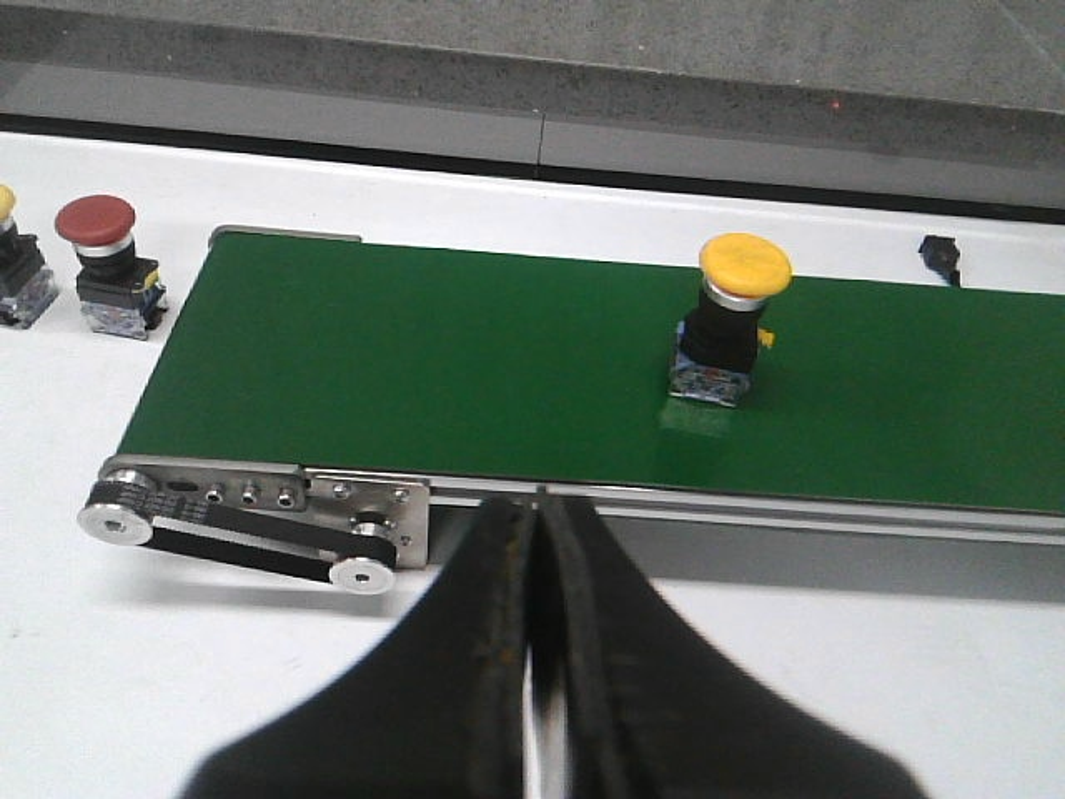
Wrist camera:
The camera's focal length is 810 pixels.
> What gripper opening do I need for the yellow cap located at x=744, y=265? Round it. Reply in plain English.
About 0.04 m.
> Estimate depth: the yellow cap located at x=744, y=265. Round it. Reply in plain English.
It's roughly 0.34 m from the lens.
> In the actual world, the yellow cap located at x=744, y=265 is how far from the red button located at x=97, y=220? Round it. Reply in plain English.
Around 0.32 m, point to point.
